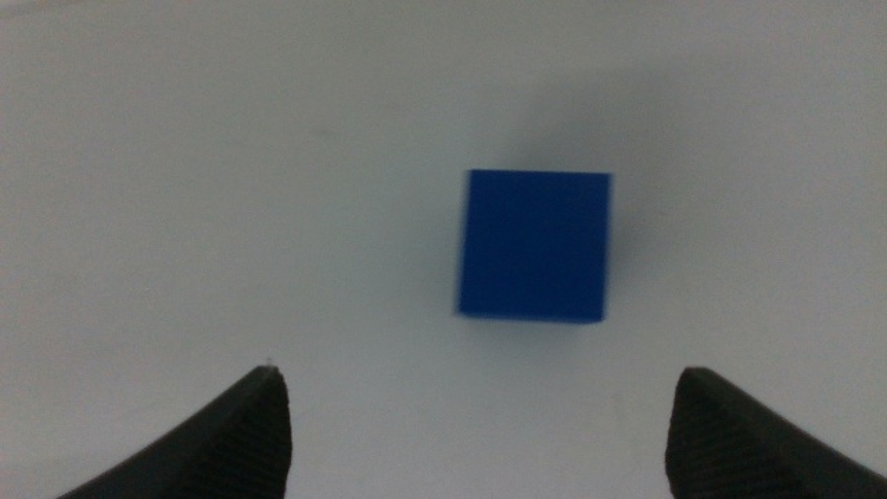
Give your best guess for how wide the blue cube is. Report lengths in millimetres. Tell me briefly.
About 46 millimetres across.

Estimate the distance from the camera to the blue cube. Report lengths in millimetres. Tell me briefly.
I'd estimate 207 millimetres.

